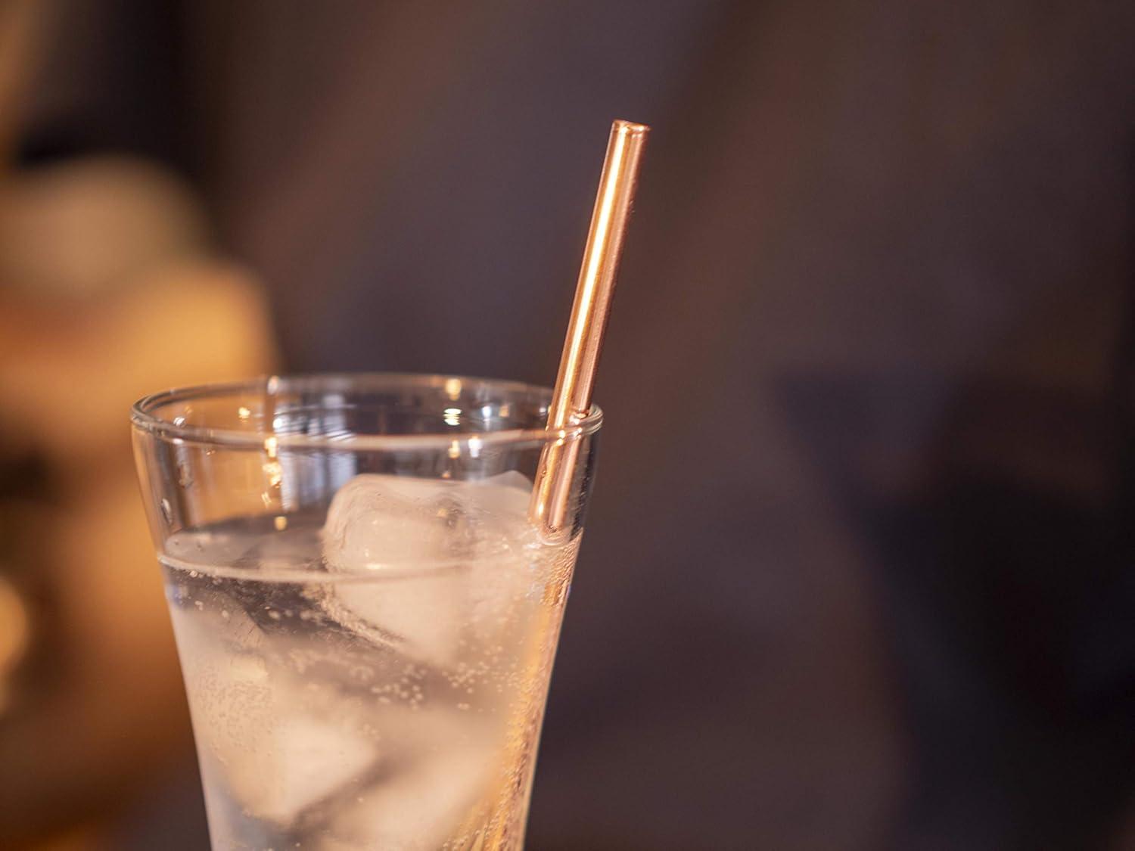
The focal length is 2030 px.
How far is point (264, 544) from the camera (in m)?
0.33
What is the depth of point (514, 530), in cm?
31.9
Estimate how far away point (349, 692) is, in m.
0.31
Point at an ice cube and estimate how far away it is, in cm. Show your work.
Position in the image: (262, 721)
Endpoints: (176, 610), (324, 796)
Apparent span = √((324 − 176)² + (796 − 610)²) = 238 px
Real span ≈ 3.7 cm
Distance = focal length × real span / apparent span = 2030 × 3.7 / 238 = 31.6 cm
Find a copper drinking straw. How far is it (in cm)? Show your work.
Position in the image: (587, 324)
Endpoints: (546, 535), (631, 124)
Apparent span = √((631 − 546)² + (535 − 124)²) = 420 px
Real span ≈ 6.8 cm
Distance = focal length × real span / apparent span = 2030 × 6.8 / 420 = 32.9 cm
